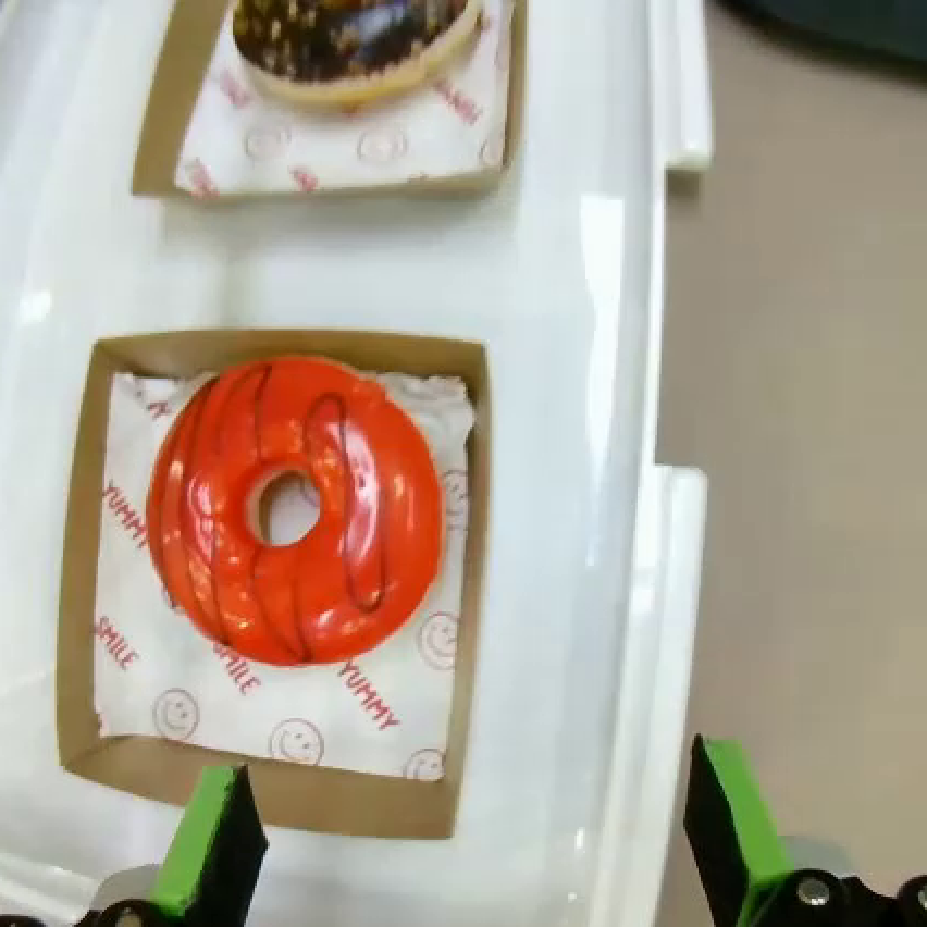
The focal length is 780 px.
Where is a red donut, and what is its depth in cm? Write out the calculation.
Location: (316, 599)
Edges: (285, 357), (302, 661)
Size in pixels = √((302 − 285)² + (661 − 357)²) = 304 px
Actual size ≈ 8.8 cm
Depth = focal length × actual size ÷ size in pixels = 780 × 8.8 ÷ 304 = 22.6 cm
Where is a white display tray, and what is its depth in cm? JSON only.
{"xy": [505, 925], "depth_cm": 24.3}
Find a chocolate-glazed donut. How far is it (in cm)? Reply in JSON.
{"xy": [316, 53], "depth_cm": 23.1}
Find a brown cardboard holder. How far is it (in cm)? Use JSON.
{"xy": [297, 795], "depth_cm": 23.5}
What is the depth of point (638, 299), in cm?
23.5
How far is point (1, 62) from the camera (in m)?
0.273
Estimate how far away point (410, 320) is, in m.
0.252
